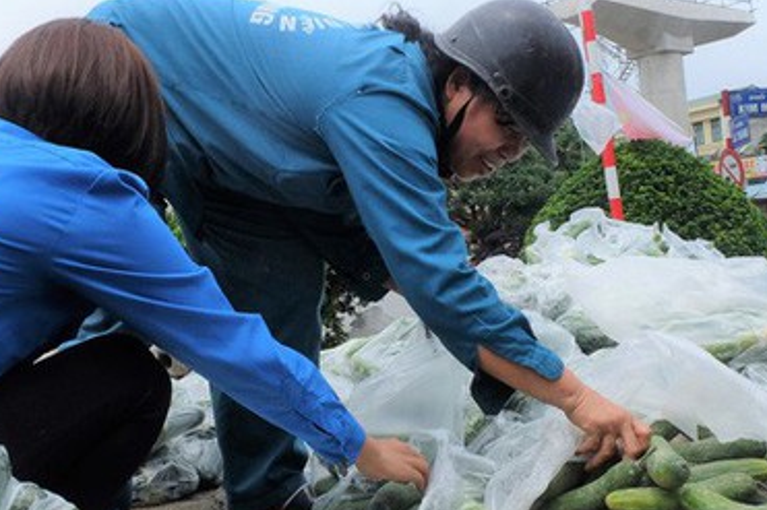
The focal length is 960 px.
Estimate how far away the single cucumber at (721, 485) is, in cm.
205.7
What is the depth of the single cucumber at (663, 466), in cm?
206.1
